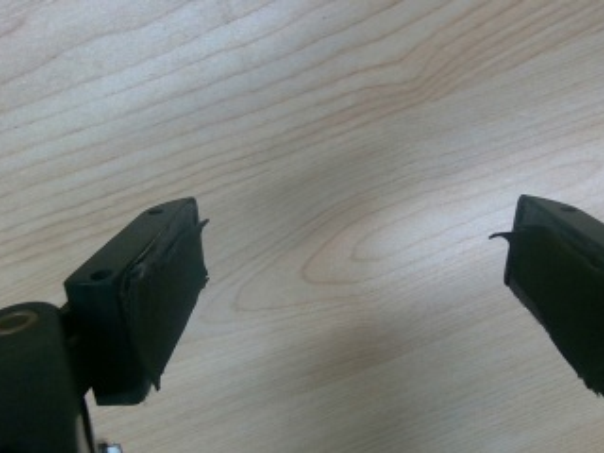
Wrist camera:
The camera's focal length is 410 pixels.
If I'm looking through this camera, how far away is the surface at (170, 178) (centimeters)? 16.1cm.
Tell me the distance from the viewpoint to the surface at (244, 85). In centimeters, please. 15.6cm.
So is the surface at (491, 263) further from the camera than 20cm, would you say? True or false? False.
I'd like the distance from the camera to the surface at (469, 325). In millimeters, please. 165mm.
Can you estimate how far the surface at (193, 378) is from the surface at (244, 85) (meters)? 0.119m.
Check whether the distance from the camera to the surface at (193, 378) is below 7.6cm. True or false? False.
